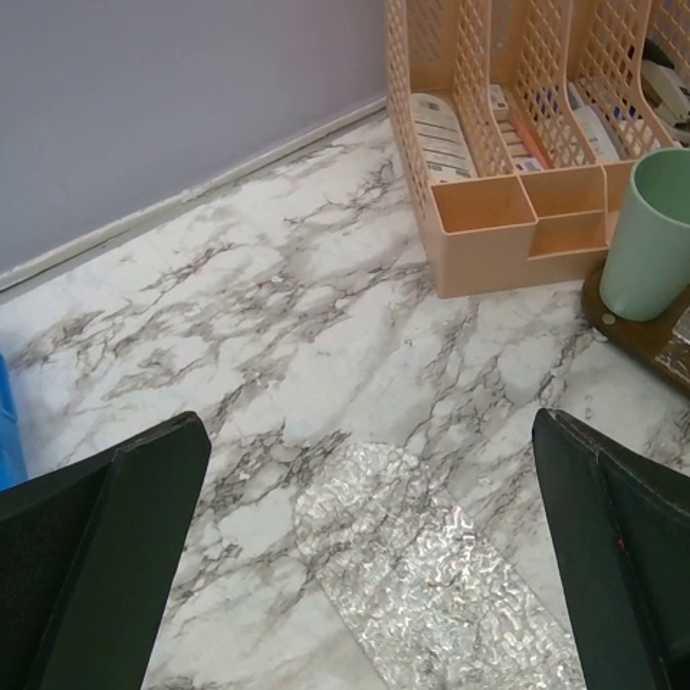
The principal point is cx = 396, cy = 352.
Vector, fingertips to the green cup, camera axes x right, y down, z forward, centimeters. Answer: (24.3, -14.1, 30.6)
